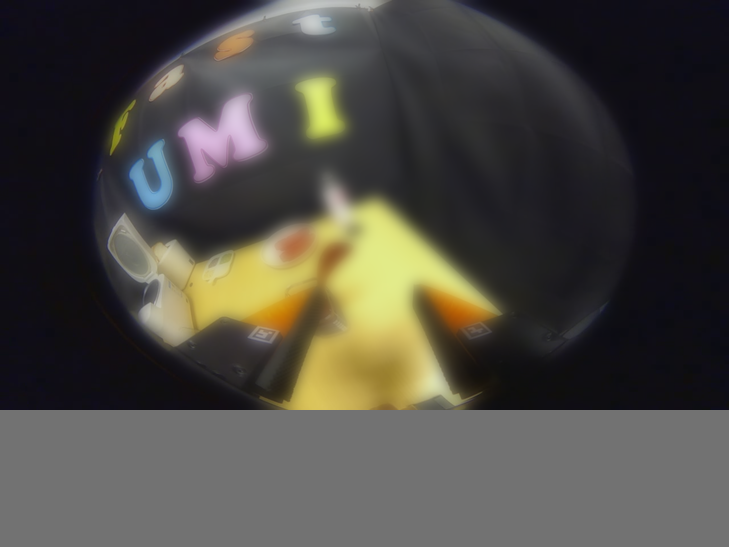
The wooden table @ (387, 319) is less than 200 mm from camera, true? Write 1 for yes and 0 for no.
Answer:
0
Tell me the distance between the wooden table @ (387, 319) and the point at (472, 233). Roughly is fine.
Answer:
646 mm
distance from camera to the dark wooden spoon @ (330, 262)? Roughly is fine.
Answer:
220 mm
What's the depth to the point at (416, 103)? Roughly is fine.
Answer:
693 mm
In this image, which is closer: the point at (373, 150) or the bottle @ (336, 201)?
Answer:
the bottle @ (336, 201)
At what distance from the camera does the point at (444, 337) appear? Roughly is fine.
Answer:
64 mm
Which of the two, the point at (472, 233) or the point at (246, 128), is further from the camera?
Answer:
the point at (472, 233)
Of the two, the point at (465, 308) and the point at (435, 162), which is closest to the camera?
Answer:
the point at (465, 308)
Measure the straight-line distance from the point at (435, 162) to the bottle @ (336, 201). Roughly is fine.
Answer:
513 mm
